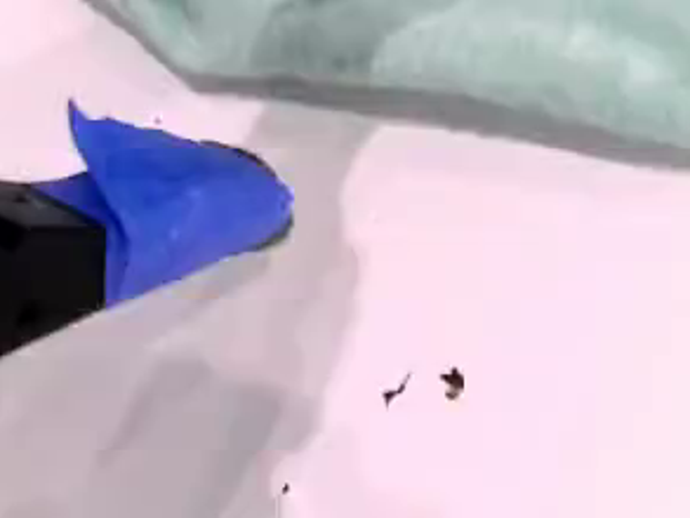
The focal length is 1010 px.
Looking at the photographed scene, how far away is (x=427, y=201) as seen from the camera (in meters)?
0.158

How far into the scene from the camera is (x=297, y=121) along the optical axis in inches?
6.76

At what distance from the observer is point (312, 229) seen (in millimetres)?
163

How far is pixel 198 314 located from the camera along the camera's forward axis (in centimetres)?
16.5

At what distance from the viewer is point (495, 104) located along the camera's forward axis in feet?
0.521

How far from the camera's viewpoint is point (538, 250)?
0.487 ft

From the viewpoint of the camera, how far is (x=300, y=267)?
0.162 meters
